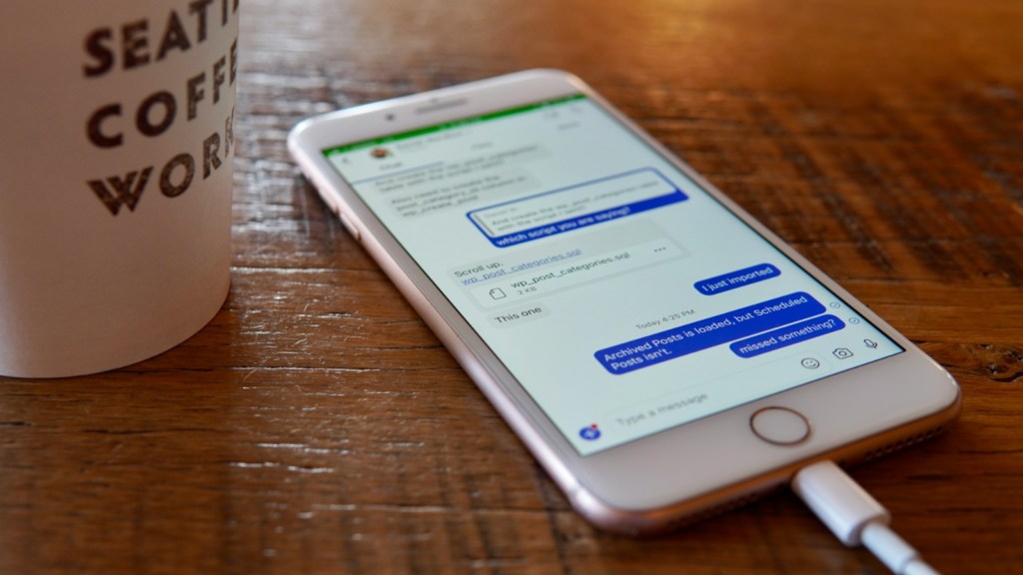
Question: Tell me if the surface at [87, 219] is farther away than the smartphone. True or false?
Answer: false

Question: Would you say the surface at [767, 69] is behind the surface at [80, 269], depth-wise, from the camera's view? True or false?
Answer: true

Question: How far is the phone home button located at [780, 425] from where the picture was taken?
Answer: 24.0 cm

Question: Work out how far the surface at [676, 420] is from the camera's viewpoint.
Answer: 24.0 cm

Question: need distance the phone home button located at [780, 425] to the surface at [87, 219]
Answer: 12.1 cm

